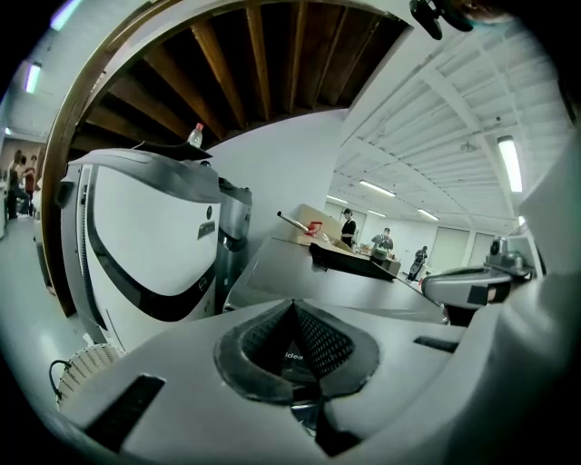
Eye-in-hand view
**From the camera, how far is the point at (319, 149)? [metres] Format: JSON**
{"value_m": 1.450}

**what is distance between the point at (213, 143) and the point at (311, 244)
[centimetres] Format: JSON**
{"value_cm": 155.7}

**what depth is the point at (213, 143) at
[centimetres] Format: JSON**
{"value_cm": 126.1}

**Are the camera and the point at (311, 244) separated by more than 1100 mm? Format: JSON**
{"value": false}

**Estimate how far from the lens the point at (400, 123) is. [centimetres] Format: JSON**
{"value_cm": 127.6}

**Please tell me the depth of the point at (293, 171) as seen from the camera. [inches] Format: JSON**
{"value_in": 57.8}

